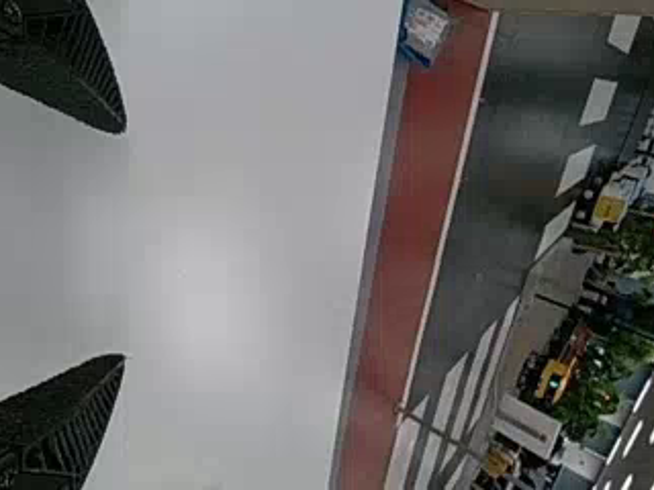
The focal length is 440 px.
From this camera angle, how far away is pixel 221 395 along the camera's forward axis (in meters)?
0.371

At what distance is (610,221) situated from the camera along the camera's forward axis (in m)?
7.617

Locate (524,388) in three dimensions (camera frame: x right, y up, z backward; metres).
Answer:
(3.593, -2.639, -8.293)

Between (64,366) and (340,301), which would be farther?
(340,301)

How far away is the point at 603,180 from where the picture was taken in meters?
8.102

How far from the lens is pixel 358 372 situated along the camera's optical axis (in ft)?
9.103

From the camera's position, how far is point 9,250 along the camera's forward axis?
202mm

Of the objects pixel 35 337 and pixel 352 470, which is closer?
pixel 35 337

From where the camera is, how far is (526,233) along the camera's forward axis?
16.785 ft

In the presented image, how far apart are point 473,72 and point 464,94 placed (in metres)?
0.137

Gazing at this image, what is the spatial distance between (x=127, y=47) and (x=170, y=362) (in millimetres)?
208

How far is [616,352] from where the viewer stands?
10.469 metres

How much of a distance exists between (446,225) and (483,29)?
1.187 meters

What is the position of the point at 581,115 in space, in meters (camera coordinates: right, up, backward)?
(3.032, 1.554, -5.436)

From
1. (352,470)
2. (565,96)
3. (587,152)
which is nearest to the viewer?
(352,470)

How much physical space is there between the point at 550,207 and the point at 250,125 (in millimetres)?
6181

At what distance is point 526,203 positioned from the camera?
4.669m

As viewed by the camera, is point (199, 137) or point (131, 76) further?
point (199, 137)

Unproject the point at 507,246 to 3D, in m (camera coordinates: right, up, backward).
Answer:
(1.834, -0.010, -4.616)

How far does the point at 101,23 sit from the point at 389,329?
2.810m

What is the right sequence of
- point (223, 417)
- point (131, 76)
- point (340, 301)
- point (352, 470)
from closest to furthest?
1. point (131, 76)
2. point (223, 417)
3. point (340, 301)
4. point (352, 470)

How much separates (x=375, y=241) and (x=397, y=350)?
1137 mm

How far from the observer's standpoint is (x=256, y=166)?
31.5 cm
